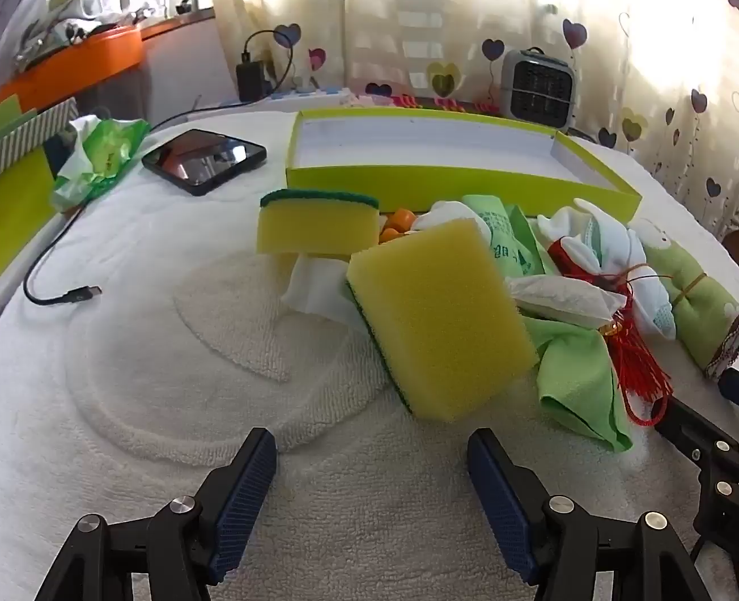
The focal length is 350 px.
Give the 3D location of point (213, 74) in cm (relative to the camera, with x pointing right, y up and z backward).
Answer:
(-27.6, 41.7, -48.8)

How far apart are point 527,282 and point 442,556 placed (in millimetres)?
120

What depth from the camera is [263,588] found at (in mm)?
76

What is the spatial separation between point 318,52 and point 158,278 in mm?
527

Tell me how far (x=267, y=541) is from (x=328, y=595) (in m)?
0.026

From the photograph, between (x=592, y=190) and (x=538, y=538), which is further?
(x=592, y=190)

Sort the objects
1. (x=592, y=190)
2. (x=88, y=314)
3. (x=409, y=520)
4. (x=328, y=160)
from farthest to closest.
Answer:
(x=328, y=160), (x=592, y=190), (x=88, y=314), (x=409, y=520)

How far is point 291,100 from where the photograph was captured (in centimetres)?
45.0

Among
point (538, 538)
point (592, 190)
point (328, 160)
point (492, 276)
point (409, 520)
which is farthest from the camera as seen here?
point (328, 160)

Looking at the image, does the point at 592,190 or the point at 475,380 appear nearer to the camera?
the point at 475,380

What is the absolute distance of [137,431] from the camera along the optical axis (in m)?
0.112

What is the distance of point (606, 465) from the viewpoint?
10.5 cm

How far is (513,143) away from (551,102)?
20.3 centimetres

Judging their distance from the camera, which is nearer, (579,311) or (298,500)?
(298,500)

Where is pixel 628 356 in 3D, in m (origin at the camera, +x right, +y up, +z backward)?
(0.124, -0.022, -0.132)

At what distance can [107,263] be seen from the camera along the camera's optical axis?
19.2 cm

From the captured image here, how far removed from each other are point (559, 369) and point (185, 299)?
0.573 ft

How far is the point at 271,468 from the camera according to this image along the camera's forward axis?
0.103 meters

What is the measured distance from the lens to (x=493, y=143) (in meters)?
0.326

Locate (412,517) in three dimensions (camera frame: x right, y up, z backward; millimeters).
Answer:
(14, -69, -95)

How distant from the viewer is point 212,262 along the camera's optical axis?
18.6 cm

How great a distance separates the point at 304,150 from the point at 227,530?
0.986ft

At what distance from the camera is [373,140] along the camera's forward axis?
313mm
